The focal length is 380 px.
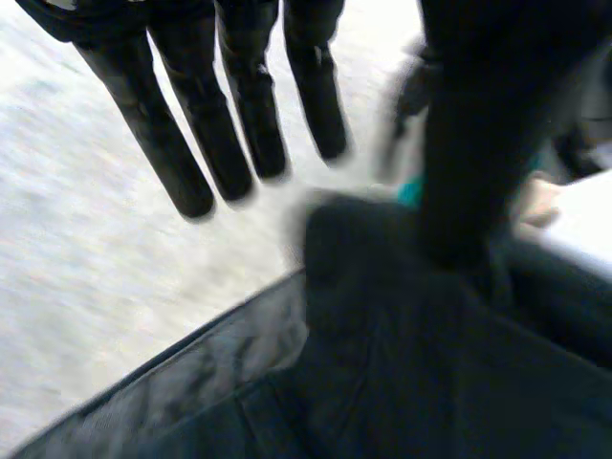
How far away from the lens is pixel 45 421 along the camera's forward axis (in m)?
0.447
